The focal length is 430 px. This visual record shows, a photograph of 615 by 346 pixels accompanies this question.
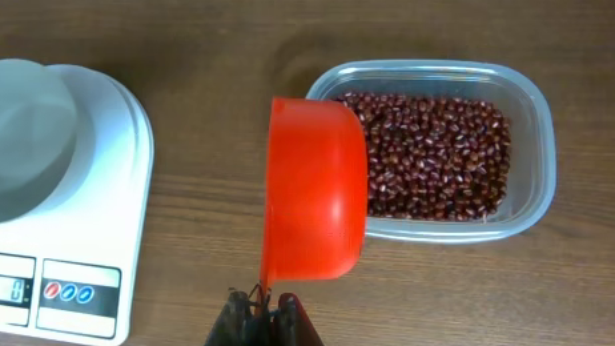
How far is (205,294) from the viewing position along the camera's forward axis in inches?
13.61

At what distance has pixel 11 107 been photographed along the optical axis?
328 millimetres

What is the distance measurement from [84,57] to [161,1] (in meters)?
0.090

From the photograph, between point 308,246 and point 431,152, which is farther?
point 431,152

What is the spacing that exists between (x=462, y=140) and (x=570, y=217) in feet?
0.373

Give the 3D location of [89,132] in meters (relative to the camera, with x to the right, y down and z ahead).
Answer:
(-0.164, -0.031, 0.311)

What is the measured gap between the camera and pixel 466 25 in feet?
1.250

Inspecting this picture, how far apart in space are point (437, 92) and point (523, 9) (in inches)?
5.50

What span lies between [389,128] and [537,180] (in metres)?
0.098

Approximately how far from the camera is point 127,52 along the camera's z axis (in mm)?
385

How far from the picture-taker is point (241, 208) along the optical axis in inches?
14.06

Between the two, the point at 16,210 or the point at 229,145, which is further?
the point at 229,145

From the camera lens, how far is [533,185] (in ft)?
0.946

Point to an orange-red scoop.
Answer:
(313, 189)

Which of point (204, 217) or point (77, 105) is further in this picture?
point (204, 217)

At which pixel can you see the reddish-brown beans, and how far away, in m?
(433, 157), 0.309 m

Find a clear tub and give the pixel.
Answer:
(534, 184)

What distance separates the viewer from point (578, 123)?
1.192ft

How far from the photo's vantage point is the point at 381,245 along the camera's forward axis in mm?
350

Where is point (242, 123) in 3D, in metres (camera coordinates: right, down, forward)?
(-0.056, -0.043, 0.370)
